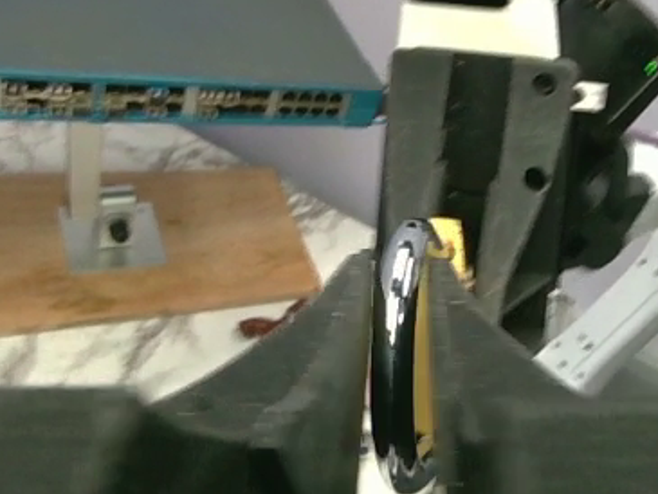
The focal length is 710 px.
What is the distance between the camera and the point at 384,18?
2.705 feet

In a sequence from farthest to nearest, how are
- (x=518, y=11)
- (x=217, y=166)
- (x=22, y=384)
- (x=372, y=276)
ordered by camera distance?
(x=217, y=166), (x=22, y=384), (x=518, y=11), (x=372, y=276)

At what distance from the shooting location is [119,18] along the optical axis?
58.6 centimetres

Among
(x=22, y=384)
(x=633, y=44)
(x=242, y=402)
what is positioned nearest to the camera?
(x=242, y=402)

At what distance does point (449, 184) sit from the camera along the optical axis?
24.9 centimetres

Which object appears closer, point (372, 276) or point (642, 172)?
point (372, 276)

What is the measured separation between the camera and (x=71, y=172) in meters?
0.727

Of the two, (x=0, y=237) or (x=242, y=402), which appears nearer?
(x=242, y=402)

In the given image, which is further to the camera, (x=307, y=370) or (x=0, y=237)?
(x=0, y=237)

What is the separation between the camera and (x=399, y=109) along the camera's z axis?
0.772ft

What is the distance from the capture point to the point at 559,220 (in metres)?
0.237

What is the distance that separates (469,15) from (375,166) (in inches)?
27.67

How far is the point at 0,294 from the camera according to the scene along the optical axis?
74.4 centimetres

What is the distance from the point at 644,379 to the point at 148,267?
0.630 meters

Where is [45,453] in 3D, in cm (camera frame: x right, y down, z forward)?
(-1.3, 0.9, 3.5)

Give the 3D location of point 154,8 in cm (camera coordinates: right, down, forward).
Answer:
(-14.8, -20.4, 61.2)

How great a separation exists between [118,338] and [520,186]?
0.611 metres

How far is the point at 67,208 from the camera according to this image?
30.02 inches

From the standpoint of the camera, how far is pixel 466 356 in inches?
3.60

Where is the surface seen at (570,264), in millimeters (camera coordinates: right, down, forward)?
(127, 9, 362)

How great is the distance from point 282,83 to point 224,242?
0.321 meters

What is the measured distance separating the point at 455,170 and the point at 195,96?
362 mm

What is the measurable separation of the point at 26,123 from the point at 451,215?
829mm
